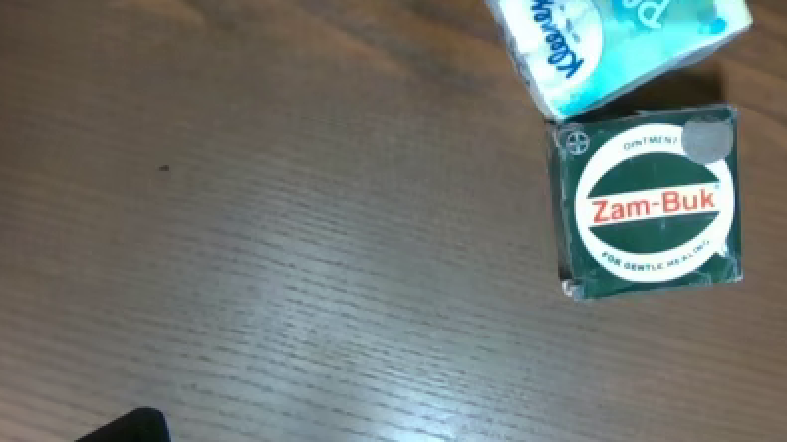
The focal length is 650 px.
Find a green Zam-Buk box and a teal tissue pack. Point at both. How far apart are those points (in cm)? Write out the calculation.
Green Zam-Buk box: at (644, 186), depth ≈ 22.3 cm
Teal tissue pack: at (618, 2), depth ≈ 20.2 cm
Difference in the image plane ≈ 5.8 cm
Depth difference = 22.3 - 20.2 = 2.1 cm
Straight-line distance = √(difference in the image plane² + depth difference²) = √(5.8² + 2.1²) = 6.2 cm
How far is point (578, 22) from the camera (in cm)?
20.4
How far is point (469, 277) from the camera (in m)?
0.252
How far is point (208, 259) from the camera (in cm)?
24.6
